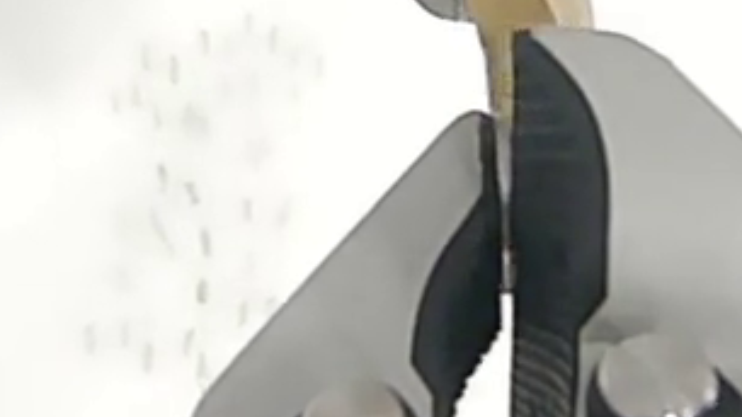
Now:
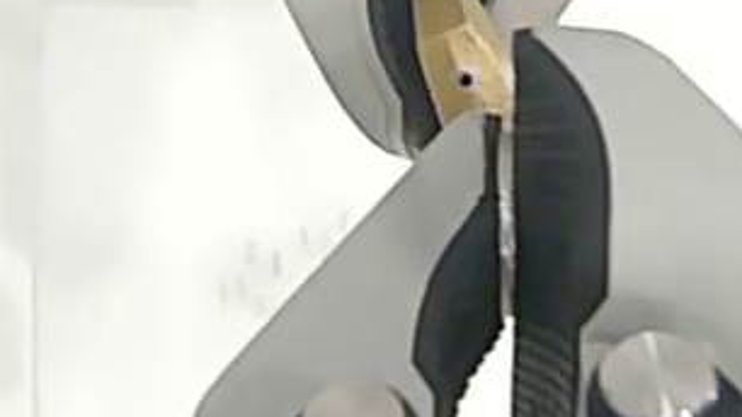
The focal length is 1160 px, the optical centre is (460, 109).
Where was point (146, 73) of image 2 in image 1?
out of view
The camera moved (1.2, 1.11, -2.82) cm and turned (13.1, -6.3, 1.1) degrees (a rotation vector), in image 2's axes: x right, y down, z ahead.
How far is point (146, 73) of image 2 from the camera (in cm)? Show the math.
In image 1: out of view, so can't triangulate
Depth ≈ 34.4 cm
